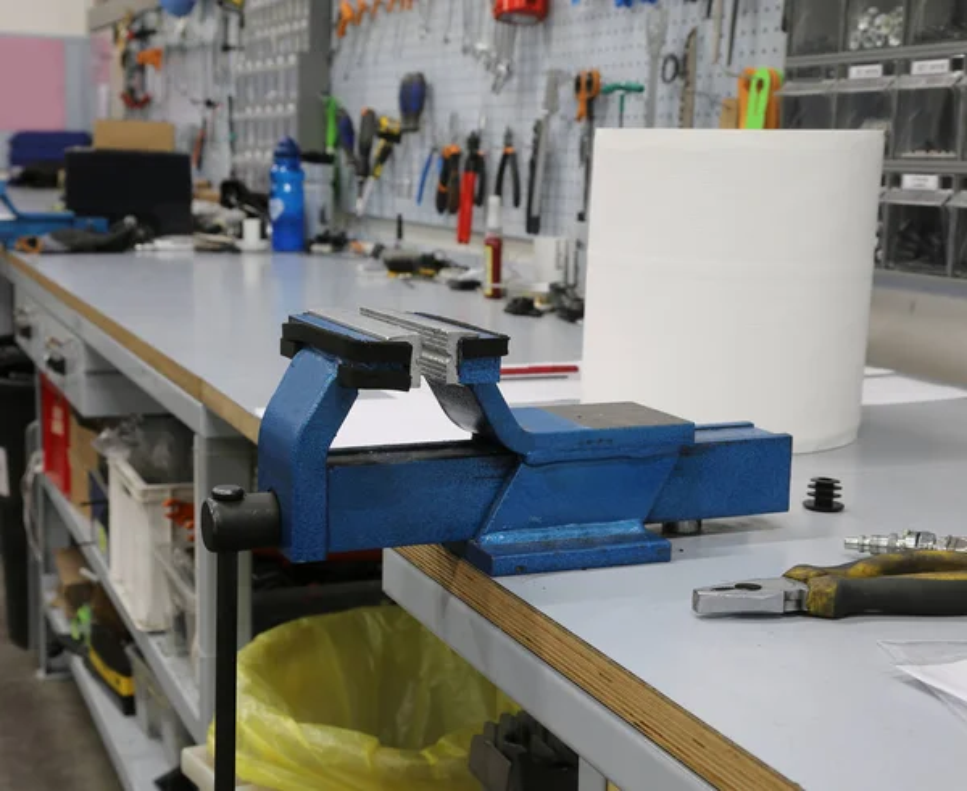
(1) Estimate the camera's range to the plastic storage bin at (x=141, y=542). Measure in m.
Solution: Around 3.08 meters
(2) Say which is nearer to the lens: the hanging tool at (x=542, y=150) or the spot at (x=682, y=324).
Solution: The spot at (x=682, y=324)
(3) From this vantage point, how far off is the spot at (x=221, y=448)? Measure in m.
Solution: Around 2.62 meters
